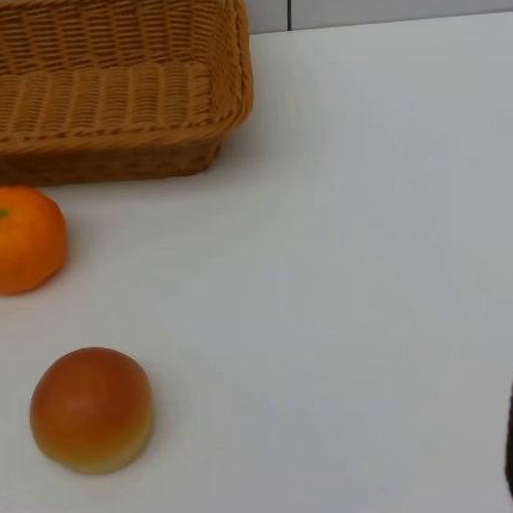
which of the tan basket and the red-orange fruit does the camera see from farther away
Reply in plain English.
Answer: It's the tan basket.
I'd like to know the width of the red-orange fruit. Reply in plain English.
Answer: It's about 62mm across.
